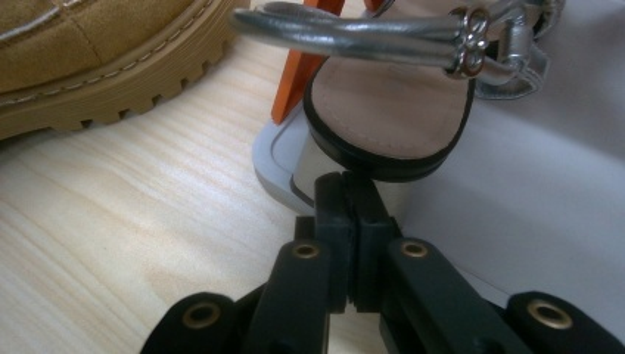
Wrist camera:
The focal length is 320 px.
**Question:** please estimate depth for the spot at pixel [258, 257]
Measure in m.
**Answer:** Roughly 0.146 m.

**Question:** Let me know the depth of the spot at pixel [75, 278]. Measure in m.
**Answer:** Roughly 0.142 m.

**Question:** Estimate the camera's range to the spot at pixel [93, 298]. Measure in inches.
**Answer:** Roughly 5.4 in.

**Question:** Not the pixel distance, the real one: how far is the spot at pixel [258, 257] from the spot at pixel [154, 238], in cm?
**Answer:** Roughly 5.1 cm.

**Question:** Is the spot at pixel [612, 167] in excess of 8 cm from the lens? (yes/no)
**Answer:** Yes.

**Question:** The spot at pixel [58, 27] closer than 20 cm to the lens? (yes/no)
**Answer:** Yes.

